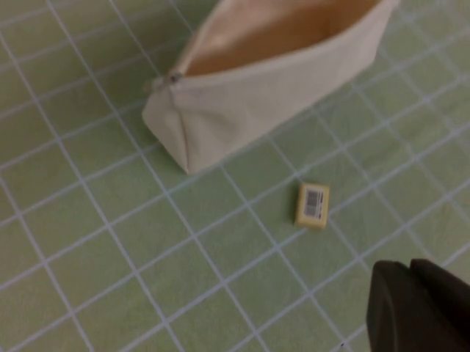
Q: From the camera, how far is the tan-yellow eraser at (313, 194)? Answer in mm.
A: Roughly 367 millimeters.
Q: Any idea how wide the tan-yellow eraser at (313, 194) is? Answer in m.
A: Roughly 0.024 meters.
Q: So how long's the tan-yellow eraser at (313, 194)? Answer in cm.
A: Roughly 3.8 centimeters.
